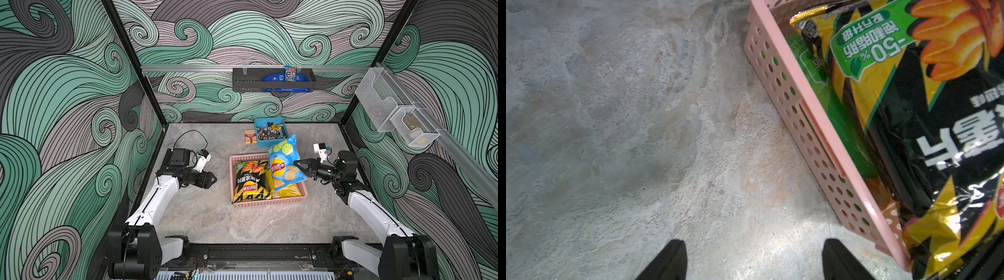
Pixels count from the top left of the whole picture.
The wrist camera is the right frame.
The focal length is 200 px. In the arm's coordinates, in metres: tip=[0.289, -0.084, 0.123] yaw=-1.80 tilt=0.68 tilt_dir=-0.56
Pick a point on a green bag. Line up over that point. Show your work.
Green bag: pixel (840, 120)
Spot straight below the gripper: (725, 206)
Offset right in the image ≈ 0.097 m
Offset up in the image ≈ 0.077 m
Image right, in the arm's axes = (cos(yaw), sin(yaw)) = (cos(-1.80), sin(-1.80)) = (-0.227, -0.974)
Image up, in the arm's axes = (-sin(yaw), cos(yaw)) = (0.974, -0.227)
Move = offset right × image right + offset up × image up = 0.097 × (-0.227, -0.974) + 0.077 × (0.974, -0.227) = (0.053, -0.112) m
New position = tip + move = (0.289, -0.084) + (0.053, -0.112) = (0.342, -0.196) m
Length of the move = √(0.053² + (-0.112)²) = 0.124 m
Lined up before the move (within 0.02 m)? 0.124 ≥ 0.02, so no
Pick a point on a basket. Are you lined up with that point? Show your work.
Basket: pixel (782, 70)
Spot straight below the gripper: (725, 206)
Offset right in the image ≈ 0.040 m
Offset up in the image ≈ 0.115 m
Image right, in the arm's axes = (cos(yaw), sin(yaw)) = (cos(-1.80), sin(-1.80)) = (-0.227, -0.974)
Image up, in the arm's axes = (-sin(yaw), cos(yaw)) = (0.974, -0.227)
Move = offset right × image right + offset up × image up = 0.040 × (-0.227, -0.974) + 0.115 × (0.974, -0.227) = (0.103, -0.065) m
New position = tip + move = (0.289, -0.084) + (0.103, -0.065) = (0.392, -0.149) m
Length of the move = √(0.103² + (-0.065)²) = 0.122 m
Lined up (within 0.02 m)? 0.122 ≥ 0.02, so no
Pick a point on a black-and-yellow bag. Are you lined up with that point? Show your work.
Black-and-yellow bag: pixel (921, 107)
Spot straight below the gripper: (725, 206)
Offset right in the image ≈ 0.118 m
Offset up in the image ≈ 0.073 m
Image right, in the arm's axes = (cos(yaw), sin(yaw)) = (cos(-1.80), sin(-1.80)) = (-0.227, -0.974)
Image up, in the arm's axes = (-sin(yaw), cos(yaw)) = (0.974, -0.227)
Move = offset right × image right + offset up × image up = 0.118 × (-0.227, -0.974) + 0.073 × (0.974, -0.227) = (0.044, -0.132) m
New position = tip + move = (0.289, -0.084) + (0.044, -0.132) = (0.333, -0.216) m
Length of the move = √(0.044² + (-0.132)²) = 0.139 m
Lined up (within 0.02 m)? 0.139 ≥ 0.02, so no
